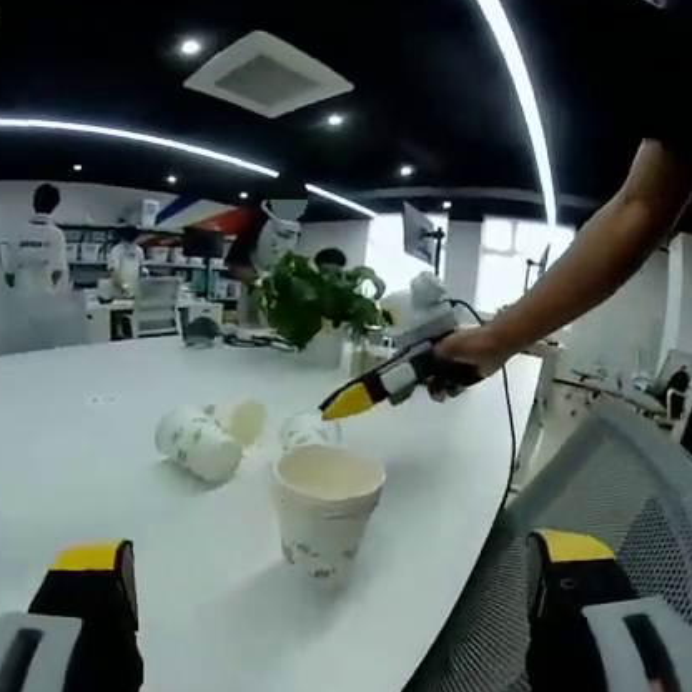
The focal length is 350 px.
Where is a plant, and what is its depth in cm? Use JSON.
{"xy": [305, 295], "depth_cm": 84.6}
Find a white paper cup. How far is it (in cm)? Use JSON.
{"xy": [305, 498], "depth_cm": 19.0}
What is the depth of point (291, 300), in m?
0.866
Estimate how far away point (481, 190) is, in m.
4.364
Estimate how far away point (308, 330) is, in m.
0.914
